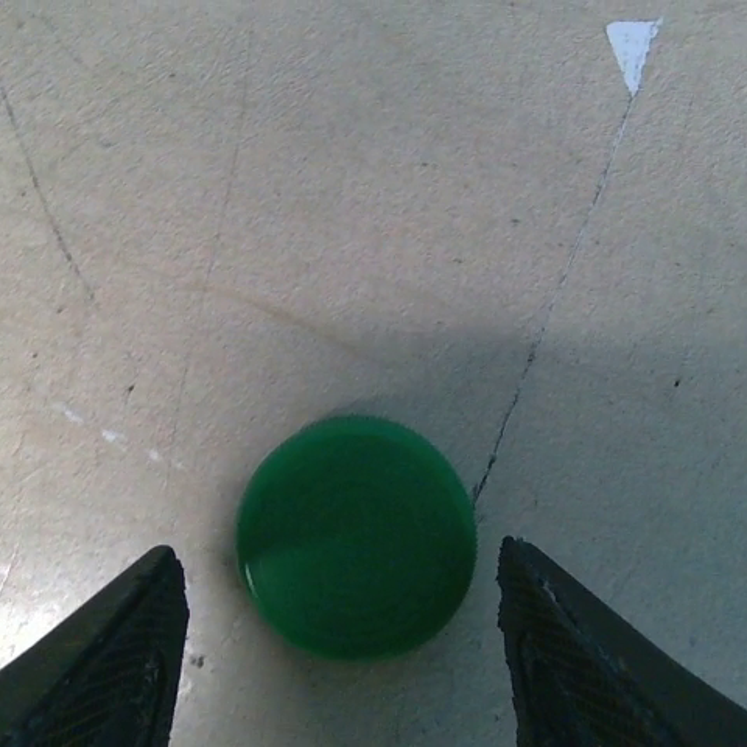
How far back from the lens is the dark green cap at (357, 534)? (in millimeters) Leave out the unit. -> 97
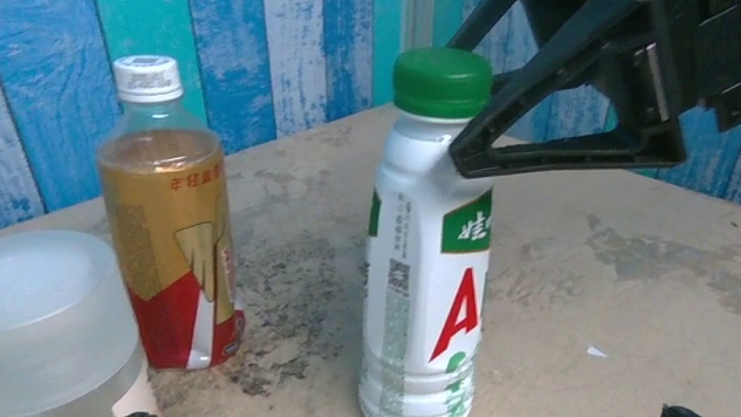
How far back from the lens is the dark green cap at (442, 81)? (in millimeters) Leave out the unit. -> 202
